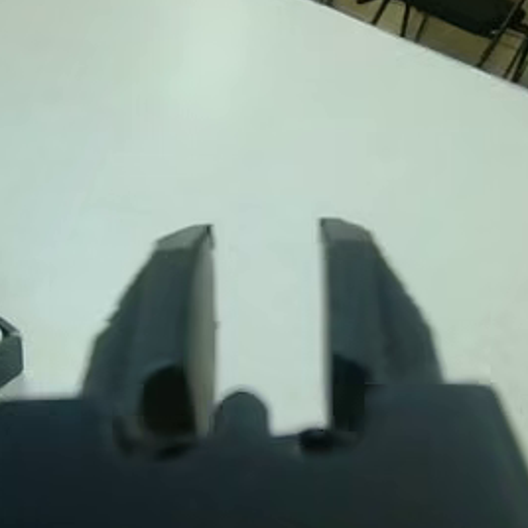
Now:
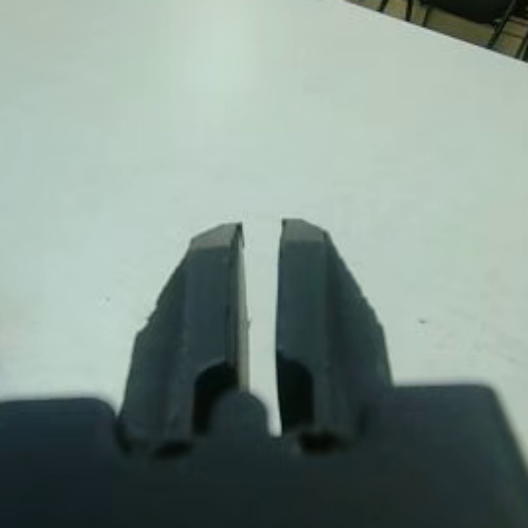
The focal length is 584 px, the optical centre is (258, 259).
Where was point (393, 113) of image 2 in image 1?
[403, 142]
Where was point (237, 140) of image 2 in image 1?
[254, 167]
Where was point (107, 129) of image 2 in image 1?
[127, 150]
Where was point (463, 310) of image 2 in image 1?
[475, 353]
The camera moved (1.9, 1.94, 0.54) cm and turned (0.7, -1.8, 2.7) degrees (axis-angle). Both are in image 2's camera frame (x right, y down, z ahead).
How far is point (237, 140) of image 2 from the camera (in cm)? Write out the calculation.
Same point in image 1: (254, 167)
Lens distortion: small
With the camera's turn undone = (254, 167) rotated by (-0.7, 1.8, -2.7) degrees = (268, 174)
Disparity in y = 174 - 140 = 34 px
Pixels from centre = 174 - 259 = -85 px
Depth = (focal length · move down - pixels from centre · move ahead) / disparity = (584 · 1.94 - (-85) · 0.54) / 34 = (1132.96 - (-45.9)) / 34 = 1178.86 / 34 = 34.7 cm
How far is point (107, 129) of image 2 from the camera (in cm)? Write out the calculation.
Same point in image 1: (127, 150)
Lens distortion: small
With the camera's turn undone = (127, 150) rotated by (-0.7, 1.8, -2.7) degrees = (142, 164)
Disparity in x = 142 - 107 = 35 px
Pixels from centre = 142 - 258 = -116 px
Depth = (focal length · move right - pixels from centre · move ahead) / disparity = (584 · 1.9 - (-116) · 0.54) / 35 = (1109.6 - (-62.64)) / 35 = 1172.24 / 35 = 33.5 cm
